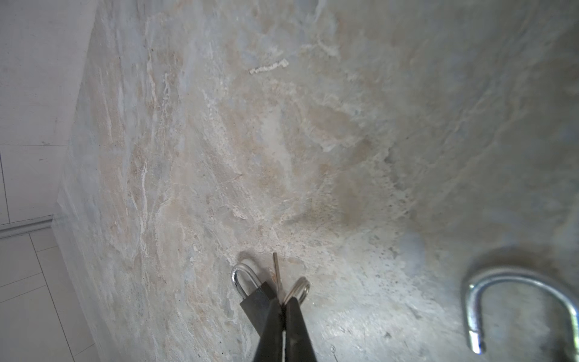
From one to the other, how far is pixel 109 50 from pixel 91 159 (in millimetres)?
167

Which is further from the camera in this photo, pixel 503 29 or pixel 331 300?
pixel 331 300

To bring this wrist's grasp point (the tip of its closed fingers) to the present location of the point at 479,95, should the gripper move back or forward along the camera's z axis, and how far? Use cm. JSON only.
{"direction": "back", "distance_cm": 2.1}

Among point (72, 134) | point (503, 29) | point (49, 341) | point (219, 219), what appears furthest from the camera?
point (49, 341)

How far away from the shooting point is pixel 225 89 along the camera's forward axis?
0.455 feet

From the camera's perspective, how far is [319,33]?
9.9 cm

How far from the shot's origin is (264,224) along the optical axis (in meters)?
0.142

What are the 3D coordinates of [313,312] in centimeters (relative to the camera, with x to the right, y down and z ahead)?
(2.2, 7.2, 13.3)

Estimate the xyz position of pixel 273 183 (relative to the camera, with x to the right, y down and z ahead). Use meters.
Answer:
(-0.004, -0.007, 0.131)

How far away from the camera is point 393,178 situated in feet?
0.306

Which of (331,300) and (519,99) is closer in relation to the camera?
(519,99)

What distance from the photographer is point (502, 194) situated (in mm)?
75

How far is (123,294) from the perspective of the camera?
0.347 metres

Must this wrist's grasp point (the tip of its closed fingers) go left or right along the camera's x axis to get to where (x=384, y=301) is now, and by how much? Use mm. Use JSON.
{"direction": "right", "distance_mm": 56}

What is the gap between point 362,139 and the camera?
9.7 centimetres

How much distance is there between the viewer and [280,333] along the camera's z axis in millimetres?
72

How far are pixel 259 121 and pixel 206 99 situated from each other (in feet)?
0.172

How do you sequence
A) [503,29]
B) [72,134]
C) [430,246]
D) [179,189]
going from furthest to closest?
[72,134] → [179,189] → [430,246] → [503,29]

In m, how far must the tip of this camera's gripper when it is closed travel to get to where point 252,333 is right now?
0.100

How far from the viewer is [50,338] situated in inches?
22.52

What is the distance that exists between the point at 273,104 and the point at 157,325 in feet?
1.066

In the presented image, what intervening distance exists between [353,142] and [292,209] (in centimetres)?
5.1

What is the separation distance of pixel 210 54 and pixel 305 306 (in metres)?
0.173

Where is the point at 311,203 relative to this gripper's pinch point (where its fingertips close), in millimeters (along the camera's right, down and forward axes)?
(20, -46, 25)

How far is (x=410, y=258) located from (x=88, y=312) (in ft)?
2.591

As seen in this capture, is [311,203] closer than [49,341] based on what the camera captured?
Yes

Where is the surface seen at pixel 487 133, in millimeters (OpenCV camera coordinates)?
(76, -21, 74)
